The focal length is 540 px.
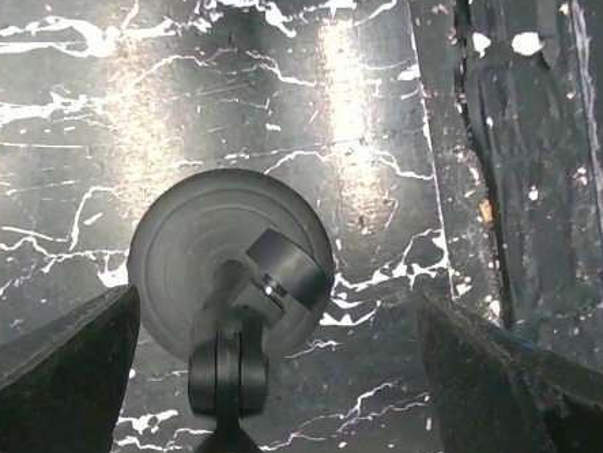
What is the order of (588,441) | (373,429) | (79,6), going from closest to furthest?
1. (588,441)
2. (79,6)
3. (373,429)

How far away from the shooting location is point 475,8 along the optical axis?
32.4 centimetres

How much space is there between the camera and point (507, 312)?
0.34 m

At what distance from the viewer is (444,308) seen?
0.13m

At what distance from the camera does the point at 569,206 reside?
33.5 cm

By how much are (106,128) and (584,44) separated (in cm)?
28.7

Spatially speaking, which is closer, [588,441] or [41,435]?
[588,441]

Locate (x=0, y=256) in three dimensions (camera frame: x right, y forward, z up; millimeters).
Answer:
(-170, 293, -17)

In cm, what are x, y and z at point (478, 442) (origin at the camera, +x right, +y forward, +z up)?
(3.5, 10.5, -4.3)

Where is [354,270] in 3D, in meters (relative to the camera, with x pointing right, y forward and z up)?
(0.031, 0.317, -0.026)

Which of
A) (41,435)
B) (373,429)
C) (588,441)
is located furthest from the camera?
(373,429)

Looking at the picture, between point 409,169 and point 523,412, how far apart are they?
0.24 metres

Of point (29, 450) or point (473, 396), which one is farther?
point (473, 396)

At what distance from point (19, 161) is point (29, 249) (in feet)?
0.16

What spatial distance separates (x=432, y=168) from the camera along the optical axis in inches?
12.65

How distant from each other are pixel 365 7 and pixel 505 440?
27.4 cm

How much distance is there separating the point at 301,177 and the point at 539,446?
0.793 feet

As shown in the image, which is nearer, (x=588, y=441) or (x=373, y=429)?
(x=588, y=441)

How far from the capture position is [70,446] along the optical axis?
101mm

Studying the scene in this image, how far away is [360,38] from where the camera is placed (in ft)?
1.03

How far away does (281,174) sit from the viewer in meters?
0.31

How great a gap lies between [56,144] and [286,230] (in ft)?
0.46

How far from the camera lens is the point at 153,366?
305 millimetres
